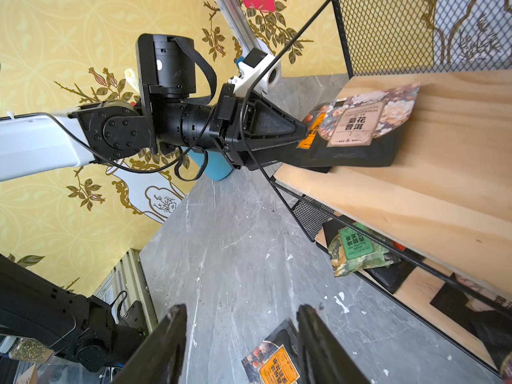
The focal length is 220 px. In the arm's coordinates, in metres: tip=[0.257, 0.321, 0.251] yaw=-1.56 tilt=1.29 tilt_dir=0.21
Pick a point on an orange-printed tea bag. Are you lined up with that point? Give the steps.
Orange-printed tea bag: pixel (311, 133)
Going straight down, the gripper lands at: (360, 378)
Gap right in the picture ≈ 0.052 m, ignoring height (the point only appears left of the landing spot because of the viewpoint)
Gap up in the picture ≈ 0.162 m
Picture right, in the arm's axes = (cos(yaw), sin(yaw)) = (cos(-1.56), sin(-1.56)) = (0.011, -1.000)
Picture up, in the arm's axes = (-sin(yaw), cos(yaw)) = (1.000, 0.011)
Move = gap right · picture right + gap up · picture up = 0.052 · (0.011, -1.000) + 0.162 · (1.000, 0.011) = (0.163, -0.050) m
Target = tip + move = (0.257, 0.321) + (0.163, -0.050) = (0.420, 0.271) m
Distance to move = √(0.163² + (-0.050)²) = 0.170 m
Lined up (within 0.02 m)? 0.170 ≥ 0.02, so no
